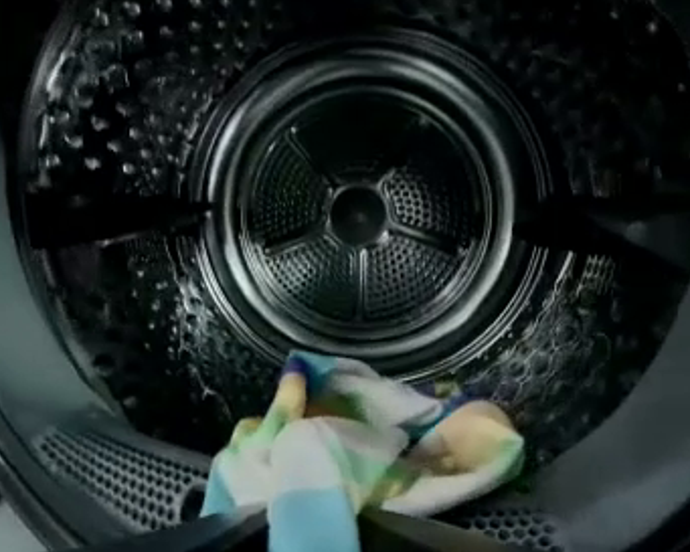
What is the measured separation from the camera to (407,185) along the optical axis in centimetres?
52.7

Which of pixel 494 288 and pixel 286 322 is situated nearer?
pixel 494 288

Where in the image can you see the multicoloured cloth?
(347, 439)

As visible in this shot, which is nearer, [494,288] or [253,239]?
[494,288]

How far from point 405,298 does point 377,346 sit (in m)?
0.097

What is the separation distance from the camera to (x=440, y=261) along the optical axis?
516 mm

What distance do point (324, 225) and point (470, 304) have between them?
10.93 inches

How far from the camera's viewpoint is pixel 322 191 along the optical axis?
54.8cm

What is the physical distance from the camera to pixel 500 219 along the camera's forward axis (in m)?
0.467

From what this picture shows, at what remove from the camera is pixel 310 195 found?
0.549 meters

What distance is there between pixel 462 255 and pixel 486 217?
7.1cm

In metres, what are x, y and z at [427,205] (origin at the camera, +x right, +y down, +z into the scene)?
(0.137, -0.120, 0.521)

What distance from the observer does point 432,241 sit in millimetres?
520

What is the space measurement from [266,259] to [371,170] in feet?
0.787

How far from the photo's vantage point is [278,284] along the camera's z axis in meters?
0.556

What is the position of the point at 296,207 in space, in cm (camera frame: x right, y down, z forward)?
(-8.4, -12.3, 55.1)

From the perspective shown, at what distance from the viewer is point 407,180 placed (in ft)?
1.727
